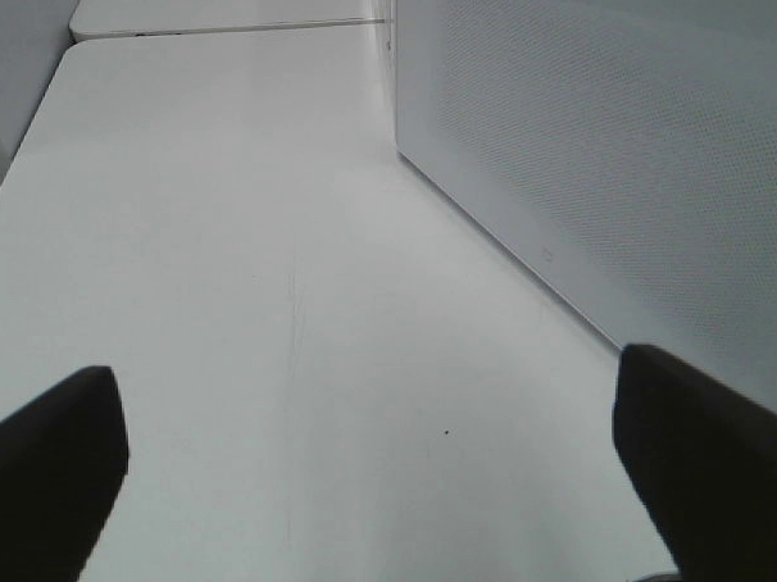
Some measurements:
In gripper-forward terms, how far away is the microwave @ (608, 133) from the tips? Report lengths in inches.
Roughly 9.2 in.

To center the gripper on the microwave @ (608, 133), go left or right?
It's right for the microwave @ (608, 133).

